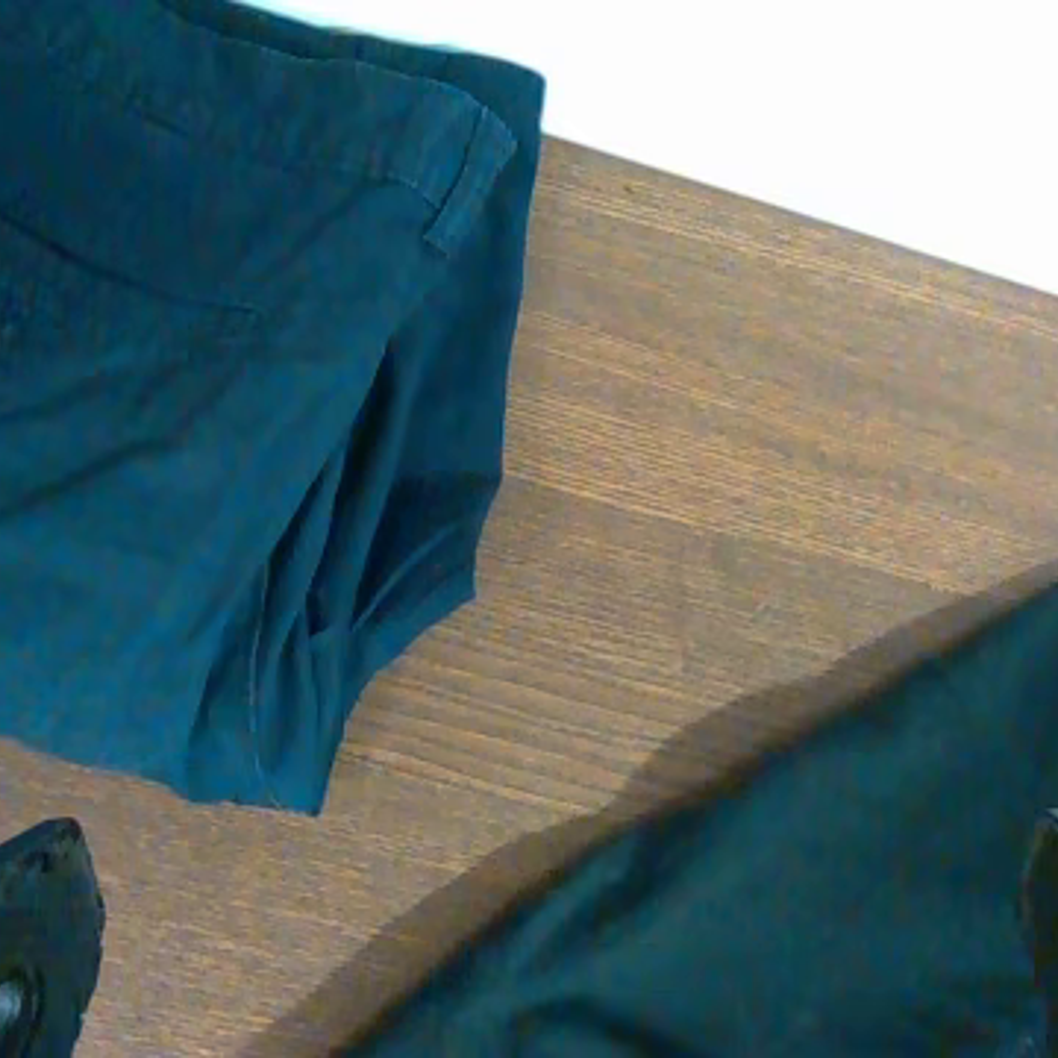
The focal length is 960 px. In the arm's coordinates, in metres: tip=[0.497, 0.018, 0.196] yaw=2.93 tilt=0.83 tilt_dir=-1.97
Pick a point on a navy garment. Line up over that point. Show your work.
Navy garment: at (77, 251)
Where the gripper would land: (422, 880)
Error right in the picture: about -0.116 m
Error up in the picture: about 0.175 m
Picture right, in the arm's axes = (cos(yaw), sin(yaw)) = (cos(2.93), sin(2.93)) = (-0.978, 0.210)
Picture up, in the arm's axes = (-sin(yaw), cos(yaw)) = (-0.210, -0.978)
Move = error right * picture right + error up * picture up = -0.116 * (-0.978, 0.210) + 0.175 * (-0.210, -0.978) = (0.077, -0.196) m
New position = tip + move = (0.497, 0.018) + (0.077, -0.196) = (0.574, -0.178) m
Length of the move = sqrt(0.077^2 + (-0.196)^2) = 0.211 m
Lined up before moving (within 0.02 m)? 0.211 >= 0.02, so no
